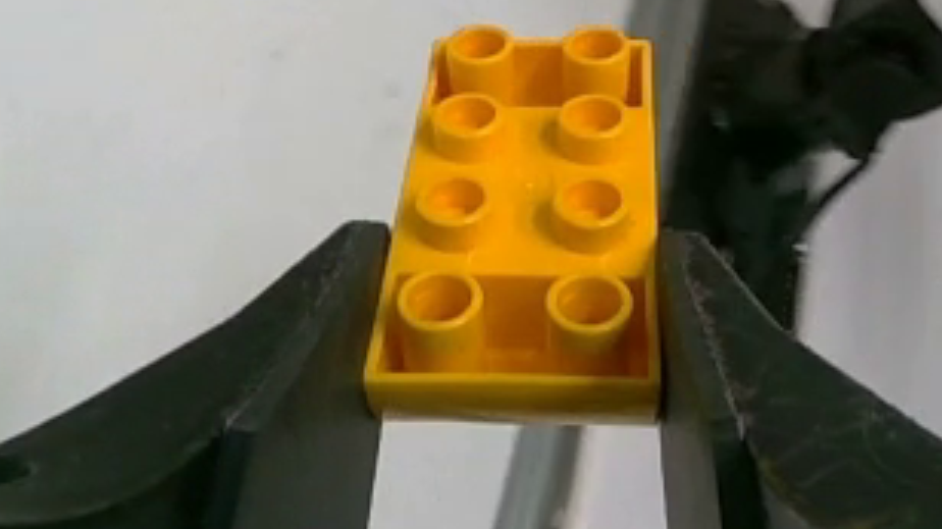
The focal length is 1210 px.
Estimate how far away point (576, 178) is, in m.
0.15
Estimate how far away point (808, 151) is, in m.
0.61
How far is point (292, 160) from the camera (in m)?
0.44
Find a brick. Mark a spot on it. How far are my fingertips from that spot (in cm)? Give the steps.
Where the fingertips would meet: pixel (520, 257), depth ≈ 14.9 cm
Brick: pixel (521, 218), depth ≈ 14.7 cm
Ahead = object depth − fingertip depth = 14.7 − 14.9 = -0.2 cm
Right of the fingertips ≈ 0.0 cm
Down from the fingertips ≈ -0.5 cm
Total distance = √(ahead² + right² + down²) = √((-0.2)² + 0.0² + (-0.5)²) = 0.5 cm
